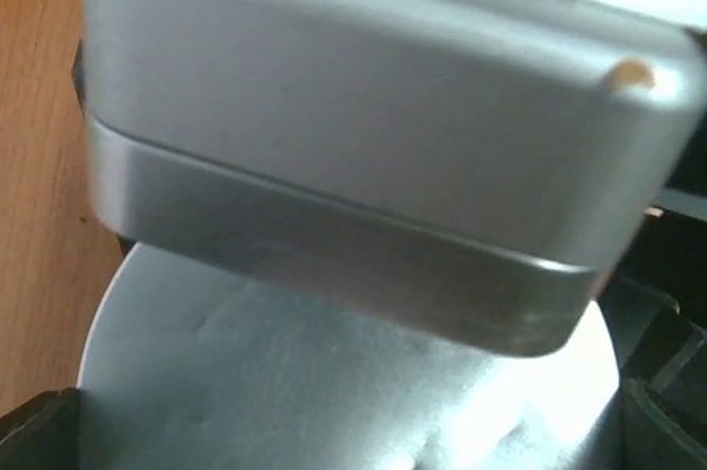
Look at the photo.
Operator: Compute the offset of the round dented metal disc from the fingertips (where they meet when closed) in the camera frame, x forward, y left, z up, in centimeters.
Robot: [-0.7, 1.0, 0.2]
